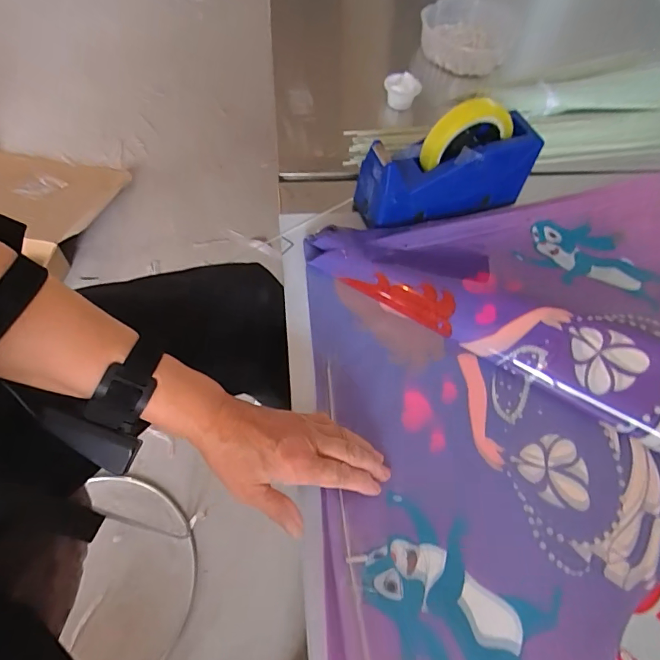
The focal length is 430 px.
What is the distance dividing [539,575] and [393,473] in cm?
14.1

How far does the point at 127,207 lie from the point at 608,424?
1.17 meters

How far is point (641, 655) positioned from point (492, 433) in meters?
0.19

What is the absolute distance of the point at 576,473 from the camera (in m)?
0.40

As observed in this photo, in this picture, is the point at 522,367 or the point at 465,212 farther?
the point at 465,212

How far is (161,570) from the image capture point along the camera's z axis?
2.404 feet

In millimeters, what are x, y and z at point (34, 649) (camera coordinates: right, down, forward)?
(-219, 236, 320)

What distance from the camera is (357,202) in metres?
0.53

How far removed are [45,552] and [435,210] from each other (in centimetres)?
50.4

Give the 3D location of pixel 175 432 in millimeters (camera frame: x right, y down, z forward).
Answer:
(-118, 78, 329)

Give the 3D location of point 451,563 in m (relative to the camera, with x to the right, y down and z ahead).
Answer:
(0.101, 0.194, 0.360)

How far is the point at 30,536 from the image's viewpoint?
1.110ft

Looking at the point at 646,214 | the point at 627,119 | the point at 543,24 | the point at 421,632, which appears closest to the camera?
the point at 421,632

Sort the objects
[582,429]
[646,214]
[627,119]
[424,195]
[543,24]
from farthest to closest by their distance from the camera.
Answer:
1. [543,24]
2. [627,119]
3. [646,214]
4. [424,195]
5. [582,429]

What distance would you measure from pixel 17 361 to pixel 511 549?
15.88 inches

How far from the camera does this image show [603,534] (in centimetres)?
37.4

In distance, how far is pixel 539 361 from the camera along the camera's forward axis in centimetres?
42.1

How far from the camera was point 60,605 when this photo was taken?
35.8cm

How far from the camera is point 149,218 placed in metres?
1.17

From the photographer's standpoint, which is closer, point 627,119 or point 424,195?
point 424,195

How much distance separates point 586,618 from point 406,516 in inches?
6.13

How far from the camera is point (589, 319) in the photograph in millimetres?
427

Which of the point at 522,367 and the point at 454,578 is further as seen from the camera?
the point at 522,367
